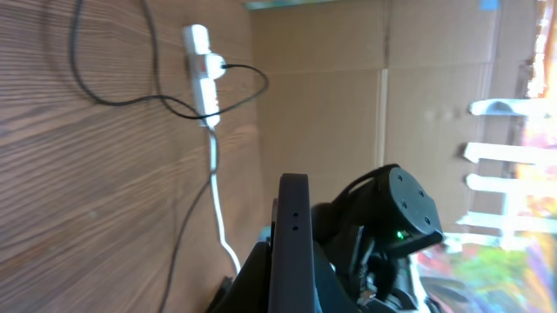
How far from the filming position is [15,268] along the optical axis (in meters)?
0.269

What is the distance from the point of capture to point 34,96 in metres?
0.285

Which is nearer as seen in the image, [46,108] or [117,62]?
[46,108]

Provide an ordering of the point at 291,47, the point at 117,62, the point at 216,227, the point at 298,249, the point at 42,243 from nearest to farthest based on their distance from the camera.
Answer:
the point at 298,249 → the point at 42,243 → the point at 117,62 → the point at 216,227 → the point at 291,47

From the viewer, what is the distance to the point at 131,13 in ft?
1.377

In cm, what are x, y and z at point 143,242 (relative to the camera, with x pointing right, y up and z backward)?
(-21.4, -13.4, -44.1)

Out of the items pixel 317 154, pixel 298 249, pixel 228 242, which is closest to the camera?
pixel 298 249

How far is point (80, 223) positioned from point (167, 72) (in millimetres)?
289

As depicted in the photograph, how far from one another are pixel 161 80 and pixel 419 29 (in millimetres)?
755

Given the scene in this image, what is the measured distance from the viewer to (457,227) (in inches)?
38.36

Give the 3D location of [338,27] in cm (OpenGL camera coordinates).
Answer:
(18.4, 40.6, -88.2)

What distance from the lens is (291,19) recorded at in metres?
0.908

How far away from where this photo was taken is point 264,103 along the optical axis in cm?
100.0

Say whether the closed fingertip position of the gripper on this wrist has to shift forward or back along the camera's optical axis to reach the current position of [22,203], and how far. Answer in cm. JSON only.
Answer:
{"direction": "forward", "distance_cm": 17.9}

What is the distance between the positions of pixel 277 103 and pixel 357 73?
0.928 feet

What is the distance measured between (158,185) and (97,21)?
25.6cm

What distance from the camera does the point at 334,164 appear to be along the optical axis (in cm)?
100.4

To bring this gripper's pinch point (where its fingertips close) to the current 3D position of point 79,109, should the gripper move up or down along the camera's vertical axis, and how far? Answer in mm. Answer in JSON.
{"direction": "up", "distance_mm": 90}

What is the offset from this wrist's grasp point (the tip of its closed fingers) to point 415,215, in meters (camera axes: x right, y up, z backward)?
(0.103, -0.010, -0.116)

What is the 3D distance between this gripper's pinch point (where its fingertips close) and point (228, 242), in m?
0.715

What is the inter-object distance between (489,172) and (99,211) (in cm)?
105.4

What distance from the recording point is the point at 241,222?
2.845 ft

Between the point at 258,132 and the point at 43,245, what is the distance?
77.5 centimetres

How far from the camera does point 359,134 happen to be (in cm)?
95.7

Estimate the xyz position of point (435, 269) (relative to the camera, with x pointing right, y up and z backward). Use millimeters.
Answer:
(576, -417, -1035)

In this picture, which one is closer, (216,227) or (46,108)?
(46,108)

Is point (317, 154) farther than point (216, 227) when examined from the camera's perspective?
Yes
